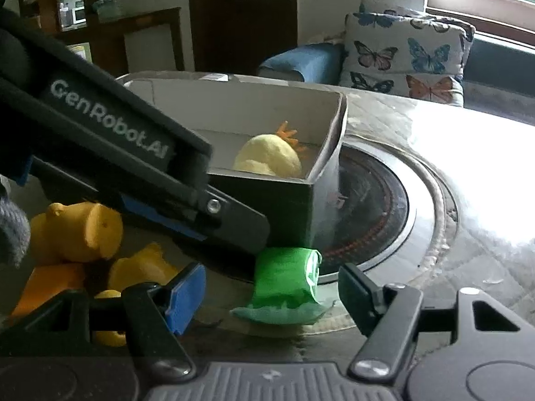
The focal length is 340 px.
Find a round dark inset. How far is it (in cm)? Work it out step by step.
Location: (376, 209)
Opposite edges: (337, 211), (404, 224)
Apparent span = √((404 − 337)² + (224 − 211)²) = 68 px
True span ≈ 6.0 cm
Distance from the camera = focal length × true span / apparent span = 340 × 6.0 / 68 = 30.0 cm
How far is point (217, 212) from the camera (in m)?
0.127
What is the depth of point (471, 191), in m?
0.307
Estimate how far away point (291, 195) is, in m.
0.208
